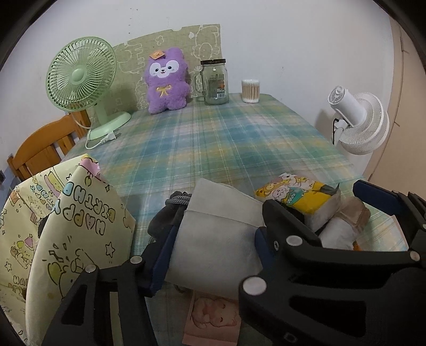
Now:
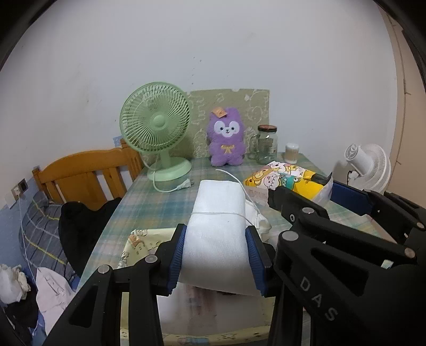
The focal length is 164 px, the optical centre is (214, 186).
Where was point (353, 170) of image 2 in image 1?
[341, 119]
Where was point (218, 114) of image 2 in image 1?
[155, 56]
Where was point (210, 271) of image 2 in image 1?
moved
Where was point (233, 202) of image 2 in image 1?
moved
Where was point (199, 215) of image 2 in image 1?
moved
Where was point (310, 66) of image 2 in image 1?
[274, 0]
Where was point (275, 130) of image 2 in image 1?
[221, 61]
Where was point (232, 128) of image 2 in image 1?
[169, 67]
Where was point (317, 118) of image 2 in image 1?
[288, 55]
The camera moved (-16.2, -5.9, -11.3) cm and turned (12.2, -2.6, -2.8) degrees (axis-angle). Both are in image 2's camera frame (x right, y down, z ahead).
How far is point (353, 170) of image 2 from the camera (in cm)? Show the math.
Match in image 1: (341, 119)
Lens distortion: too large to triangulate
Estimated depth ≈ 57.9 cm
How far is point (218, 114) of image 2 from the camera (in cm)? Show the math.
Match in image 1: (155, 56)
Lens distortion: too large to triangulate
Estimated depth ≈ 56.3 cm
